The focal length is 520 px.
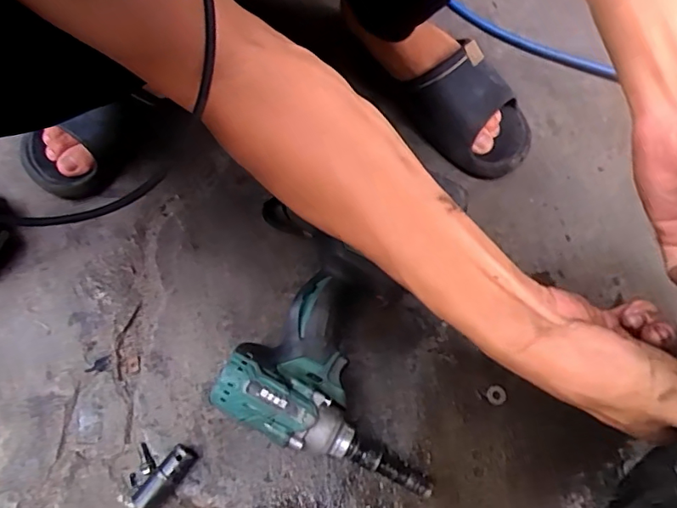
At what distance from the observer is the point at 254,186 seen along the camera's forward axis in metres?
0.563

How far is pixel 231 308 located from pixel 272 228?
97 millimetres

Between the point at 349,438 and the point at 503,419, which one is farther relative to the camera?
the point at 503,419

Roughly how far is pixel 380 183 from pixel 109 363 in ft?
1.068

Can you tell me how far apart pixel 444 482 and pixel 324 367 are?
15.2 cm

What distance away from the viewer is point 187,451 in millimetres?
444

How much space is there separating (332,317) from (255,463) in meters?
0.148

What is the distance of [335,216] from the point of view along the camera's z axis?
31.7 centimetres

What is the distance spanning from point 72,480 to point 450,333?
0.373 m

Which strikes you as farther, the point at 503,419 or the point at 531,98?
the point at 531,98

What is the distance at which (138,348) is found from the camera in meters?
0.494

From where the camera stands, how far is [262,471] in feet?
1.518

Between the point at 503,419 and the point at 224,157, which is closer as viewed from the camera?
the point at 503,419

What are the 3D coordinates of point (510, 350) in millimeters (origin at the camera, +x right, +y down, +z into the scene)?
(94, 53, 293)

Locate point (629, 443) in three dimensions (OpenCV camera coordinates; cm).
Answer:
(27.3, 17.9, 50.8)

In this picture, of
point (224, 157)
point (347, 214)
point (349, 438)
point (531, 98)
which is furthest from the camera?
point (531, 98)

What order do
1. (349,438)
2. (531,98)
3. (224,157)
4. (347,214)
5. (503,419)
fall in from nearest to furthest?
1. (347,214)
2. (349,438)
3. (503,419)
4. (224,157)
5. (531,98)

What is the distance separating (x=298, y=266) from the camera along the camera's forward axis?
0.539 meters

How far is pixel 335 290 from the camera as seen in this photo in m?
0.484

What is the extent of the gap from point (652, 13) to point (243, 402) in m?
0.390

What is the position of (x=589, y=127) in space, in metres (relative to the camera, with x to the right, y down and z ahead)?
(0.296, -0.150, 0.637)

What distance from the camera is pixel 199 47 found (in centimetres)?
29.3

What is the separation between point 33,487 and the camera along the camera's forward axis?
432mm
